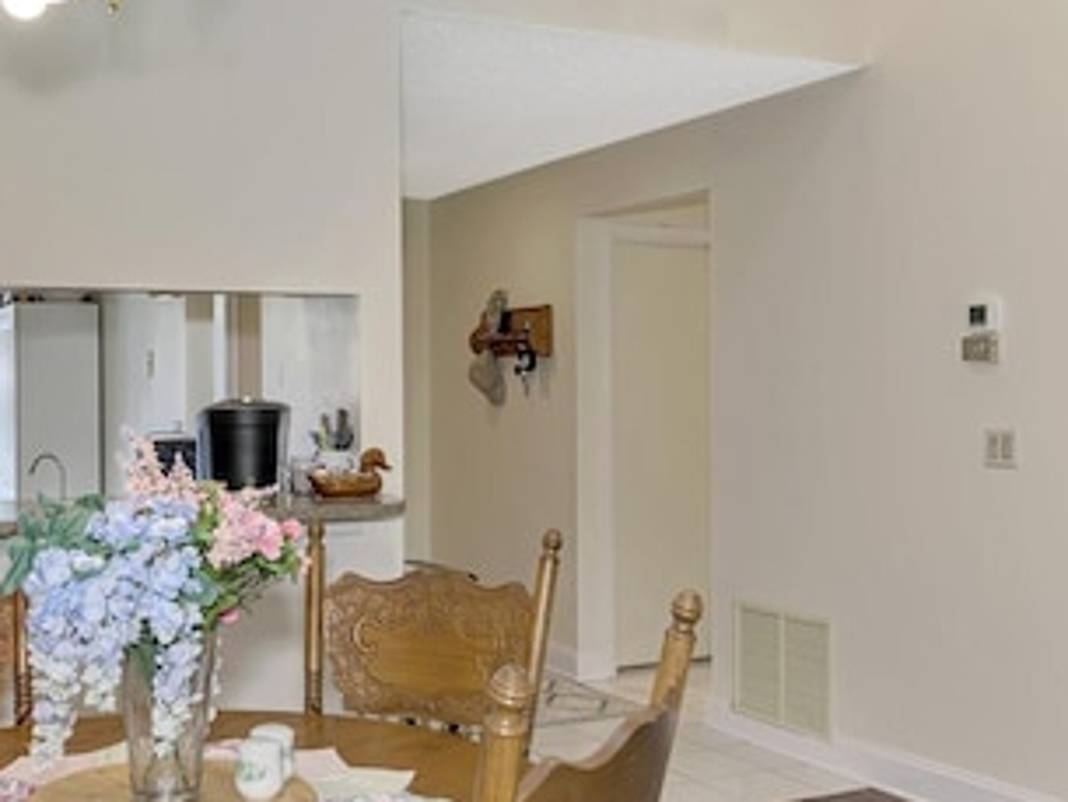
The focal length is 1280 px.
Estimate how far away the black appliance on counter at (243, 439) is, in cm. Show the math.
Opposite edges: (243, 397), (243, 490)
True size ≈ 25.2 cm
Size in pixels = 490 - 397 = 93 px
Distance from the camera = focal length × true size / size in pixels = 1280 × 25.2 / 93 = 346.8 cm
